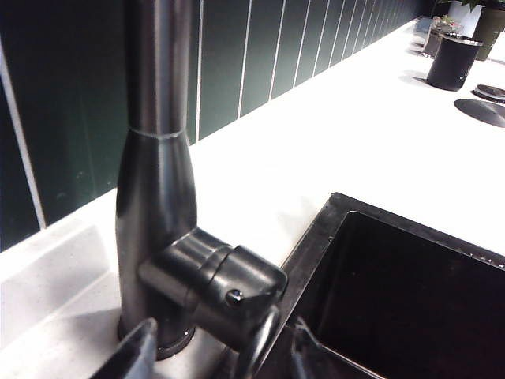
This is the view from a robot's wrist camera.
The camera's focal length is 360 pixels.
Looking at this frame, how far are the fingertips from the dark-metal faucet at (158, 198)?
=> 3.2 inches
